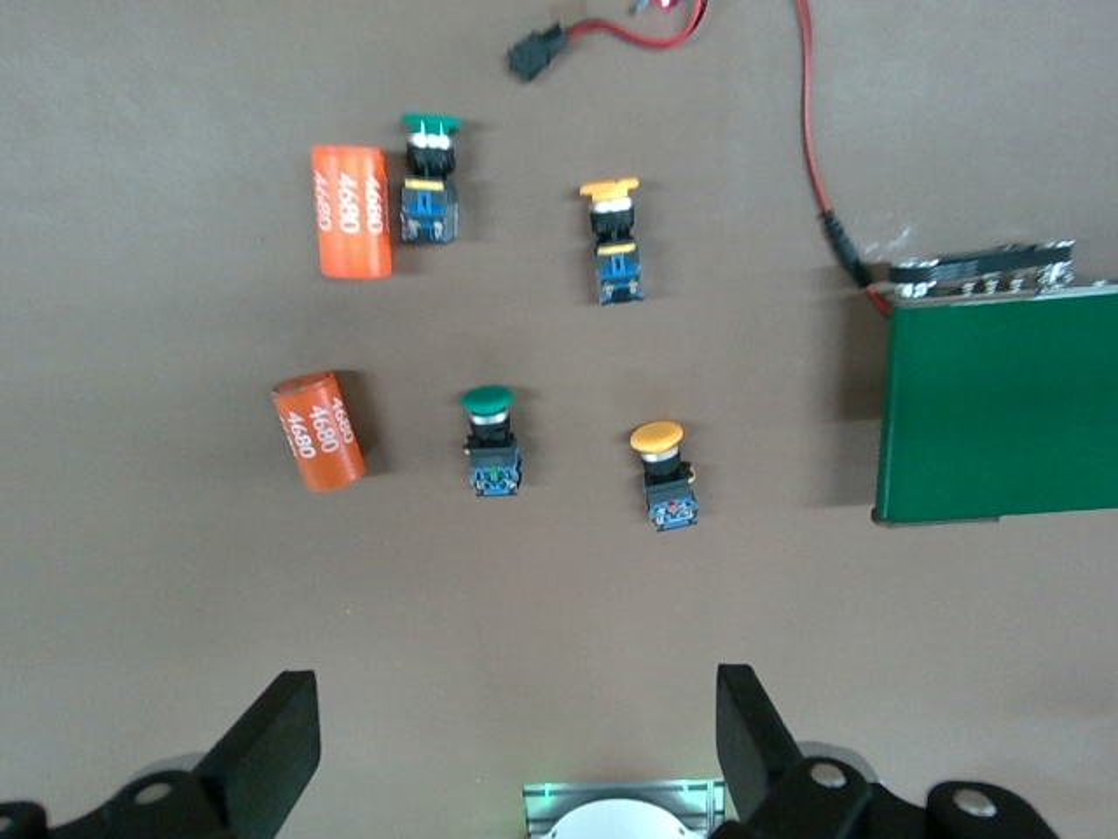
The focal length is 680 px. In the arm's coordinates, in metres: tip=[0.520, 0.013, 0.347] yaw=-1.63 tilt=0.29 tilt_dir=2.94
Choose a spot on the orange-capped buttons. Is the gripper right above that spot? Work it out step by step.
Orange-capped buttons: at (610, 236)
Spot straight below the gripper: (569, 336)
Error right in the image: about 0.029 m
Error up in the image: about 0.073 m
Image right, in the arm's axes = (cos(yaw), sin(yaw)) = (cos(-1.63), sin(-1.63)) = (-0.059, -0.998)
Image up, in the arm's axes = (-sin(yaw), cos(yaw)) = (0.998, -0.059)
Move = error right * image right + error up * image up = 0.029 * (-0.059, -0.998) + 0.073 * (0.998, -0.059) = (0.071, -0.033) m
Target = tip + move = (0.520, 0.013) + (0.071, -0.033) = (0.591, -0.020) m
Length of the move = sqrt(0.071^2 + (-0.033)^2) = 0.078 m
Lined up (within 0.02 m)? 0.078 >= 0.02, so no
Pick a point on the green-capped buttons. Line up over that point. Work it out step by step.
Green-capped buttons: at (428, 177)
Spot straight below the gripper: (569, 336)
Error right in the image: about -0.087 m
Error up in the image: about 0.112 m
Image right, in the arm's axes = (cos(yaw), sin(yaw)) = (cos(-1.63), sin(-1.63)) = (-0.059, -0.998)
Image up, in the arm's axes = (-sin(yaw), cos(yaw)) = (0.998, -0.059)
Move = error right * image right + error up * image up = -0.087 * (-0.059, -0.998) + 0.112 * (0.998, -0.059) = (0.117, 0.080) m
Target = tip + move = (0.520, 0.013) + (0.117, 0.080) = (0.637, 0.093) m
Length of the move = sqrt(0.117^2 + 0.080^2) = 0.142 m
Lined up to begin with (within 0.02 m)? 0.142 >= 0.02, so no
